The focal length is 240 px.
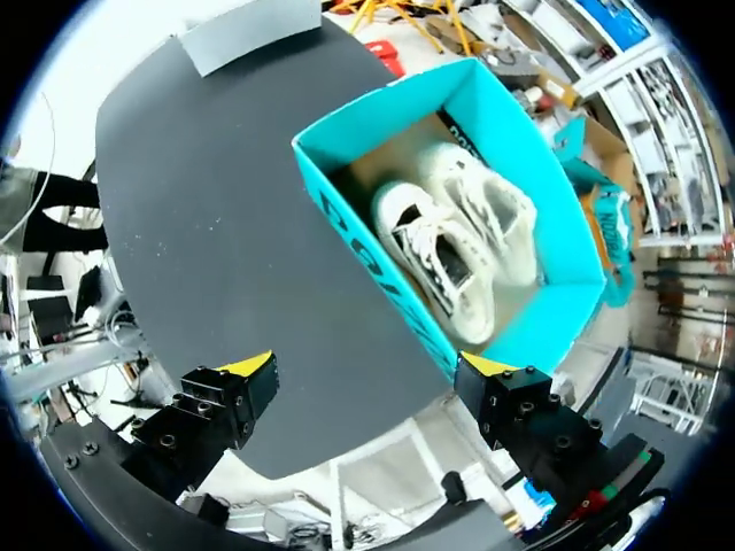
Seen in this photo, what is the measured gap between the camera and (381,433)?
366 mm

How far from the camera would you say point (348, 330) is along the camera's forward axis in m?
0.354

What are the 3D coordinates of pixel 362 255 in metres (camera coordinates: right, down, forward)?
(-0.009, -0.022, 0.299)

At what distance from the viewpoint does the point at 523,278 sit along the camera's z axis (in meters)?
0.341

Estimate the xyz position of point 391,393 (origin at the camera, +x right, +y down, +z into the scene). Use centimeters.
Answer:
(3.6, 19.9, 36.7)

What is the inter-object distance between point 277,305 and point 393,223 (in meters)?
0.203

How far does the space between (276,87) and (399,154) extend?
0.268 metres

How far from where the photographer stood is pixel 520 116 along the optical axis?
0.231 metres

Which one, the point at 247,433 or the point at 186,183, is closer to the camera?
the point at 247,433

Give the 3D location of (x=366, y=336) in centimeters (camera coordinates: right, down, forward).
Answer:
(-0.4, 9.7, 35.9)

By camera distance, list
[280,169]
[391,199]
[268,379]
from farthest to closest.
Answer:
[280,169]
[391,199]
[268,379]

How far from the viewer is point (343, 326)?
0.353 meters

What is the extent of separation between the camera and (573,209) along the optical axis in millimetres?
249

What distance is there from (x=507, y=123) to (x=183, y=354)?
632 mm

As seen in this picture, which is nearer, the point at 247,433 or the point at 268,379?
the point at 247,433

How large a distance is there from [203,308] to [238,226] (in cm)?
14.2

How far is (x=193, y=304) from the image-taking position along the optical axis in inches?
12.38

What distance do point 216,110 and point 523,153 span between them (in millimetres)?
528

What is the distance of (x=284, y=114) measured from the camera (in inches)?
13.02

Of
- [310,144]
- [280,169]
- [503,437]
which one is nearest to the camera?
[503,437]

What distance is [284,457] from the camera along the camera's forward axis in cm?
34.0

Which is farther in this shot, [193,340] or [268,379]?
[193,340]

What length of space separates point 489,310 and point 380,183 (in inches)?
9.95
